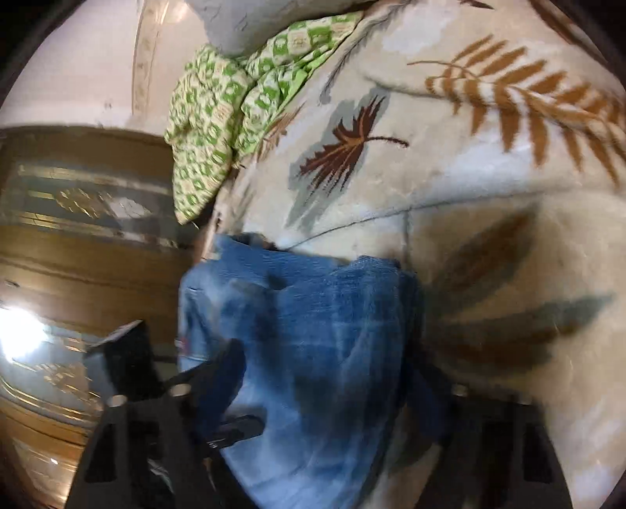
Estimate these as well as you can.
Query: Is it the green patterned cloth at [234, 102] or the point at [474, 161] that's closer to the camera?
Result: the point at [474, 161]
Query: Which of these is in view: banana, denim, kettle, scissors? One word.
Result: Denim
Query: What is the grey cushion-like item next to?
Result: The green and white cloth
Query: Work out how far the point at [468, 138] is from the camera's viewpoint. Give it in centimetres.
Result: 9.3 cm
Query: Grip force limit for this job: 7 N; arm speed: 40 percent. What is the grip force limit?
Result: The grip force limit is 7 N.
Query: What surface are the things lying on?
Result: A beige leaf-patterned blanket
